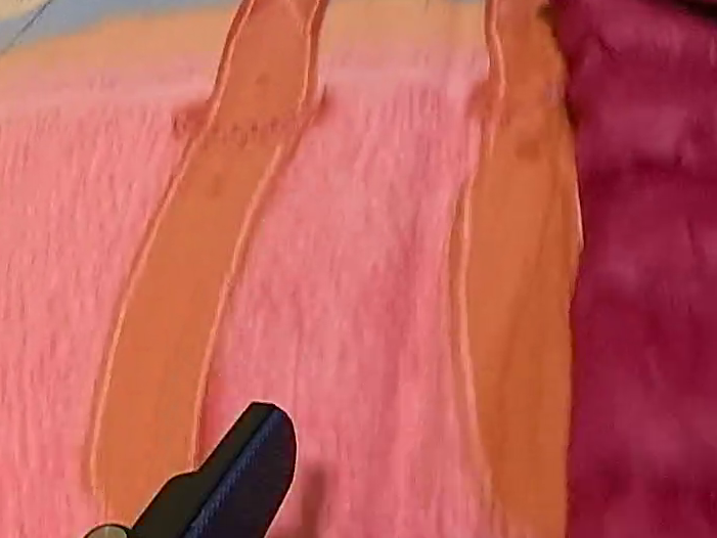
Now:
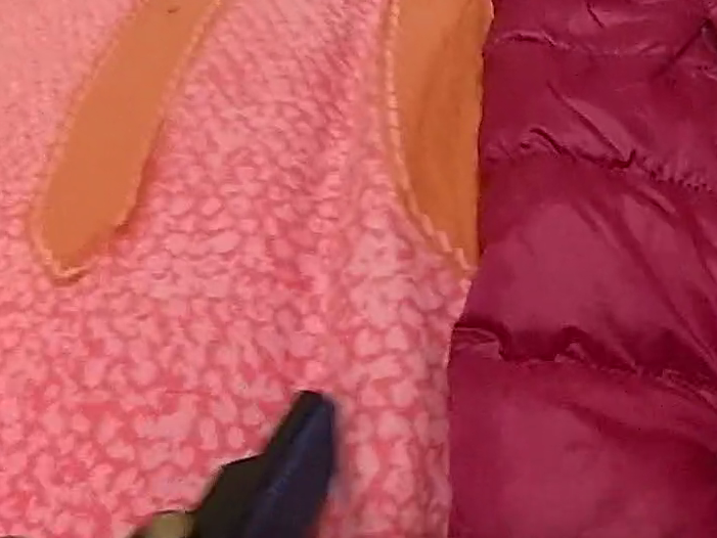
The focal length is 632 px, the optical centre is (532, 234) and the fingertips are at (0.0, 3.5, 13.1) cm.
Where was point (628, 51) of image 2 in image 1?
out of view
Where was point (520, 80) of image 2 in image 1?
[615, 350]
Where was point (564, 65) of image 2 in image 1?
[665, 328]
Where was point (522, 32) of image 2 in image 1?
[615, 267]
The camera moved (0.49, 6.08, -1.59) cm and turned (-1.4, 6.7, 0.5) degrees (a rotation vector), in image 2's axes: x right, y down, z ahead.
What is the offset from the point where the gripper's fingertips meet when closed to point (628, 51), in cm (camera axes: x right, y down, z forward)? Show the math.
Match in image 1: out of view, so can't triangulate
Estimated depth ≈ 15.6 cm
Right of the camera ≈ 2.5 cm
Down from the camera ≈ -4.7 cm
From the fingertips = (right, down, depth) - fingertips = (2.5, -4.7, 15.6) - (0.0, 3.5, 13.1) = (2.5, -8.2, 2.5) cm
Would the fingertips close on that exact spot? no
